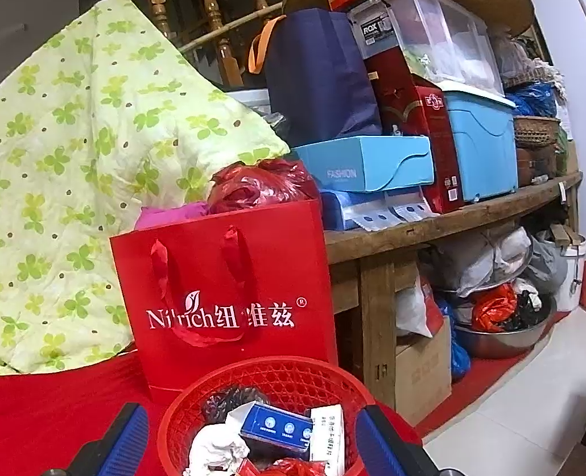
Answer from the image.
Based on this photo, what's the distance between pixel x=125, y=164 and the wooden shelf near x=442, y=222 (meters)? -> 0.846
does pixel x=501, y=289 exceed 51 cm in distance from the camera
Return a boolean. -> True
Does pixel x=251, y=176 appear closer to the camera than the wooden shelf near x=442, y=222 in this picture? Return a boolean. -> True
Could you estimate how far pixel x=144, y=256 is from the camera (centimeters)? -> 53.1
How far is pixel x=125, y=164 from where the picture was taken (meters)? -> 0.900
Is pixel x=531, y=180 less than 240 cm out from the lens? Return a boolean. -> True
